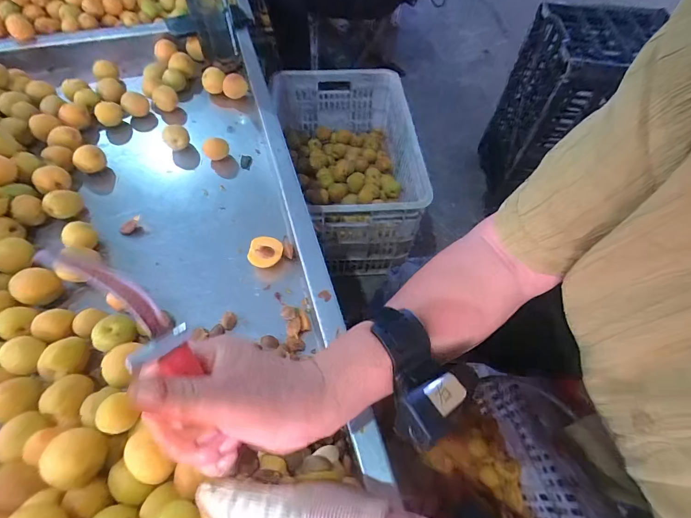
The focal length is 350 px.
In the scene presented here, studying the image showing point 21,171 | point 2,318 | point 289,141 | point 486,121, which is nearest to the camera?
point 2,318

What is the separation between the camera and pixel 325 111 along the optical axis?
110.3cm

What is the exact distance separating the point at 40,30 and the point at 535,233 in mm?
1050

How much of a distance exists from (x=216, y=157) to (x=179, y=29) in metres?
0.38

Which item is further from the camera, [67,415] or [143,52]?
[143,52]

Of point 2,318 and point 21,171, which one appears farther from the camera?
point 21,171

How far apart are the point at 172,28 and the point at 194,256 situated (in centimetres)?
57.7

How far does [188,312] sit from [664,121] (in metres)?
0.47

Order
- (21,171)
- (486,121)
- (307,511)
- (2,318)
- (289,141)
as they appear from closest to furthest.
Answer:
(307,511) < (2,318) < (21,171) < (289,141) < (486,121)

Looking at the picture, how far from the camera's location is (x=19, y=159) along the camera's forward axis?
0.53 metres

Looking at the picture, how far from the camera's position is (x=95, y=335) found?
379 millimetres

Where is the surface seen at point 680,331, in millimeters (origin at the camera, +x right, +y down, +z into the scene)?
(195, 42, 213)

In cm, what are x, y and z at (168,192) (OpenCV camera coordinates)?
(-28.7, -10.7, 56.1)

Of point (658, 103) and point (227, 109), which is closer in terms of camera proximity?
point (658, 103)

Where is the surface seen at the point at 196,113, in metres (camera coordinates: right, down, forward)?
(-0.289, -0.282, 0.670)

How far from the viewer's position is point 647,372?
9.18 inches

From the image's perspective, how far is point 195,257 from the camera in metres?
0.50

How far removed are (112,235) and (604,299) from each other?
58.6 cm

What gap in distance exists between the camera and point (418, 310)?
281mm

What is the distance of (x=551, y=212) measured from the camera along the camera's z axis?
262mm

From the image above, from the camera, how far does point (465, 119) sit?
1412mm

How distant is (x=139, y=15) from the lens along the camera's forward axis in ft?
2.69

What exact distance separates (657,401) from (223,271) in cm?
45.0
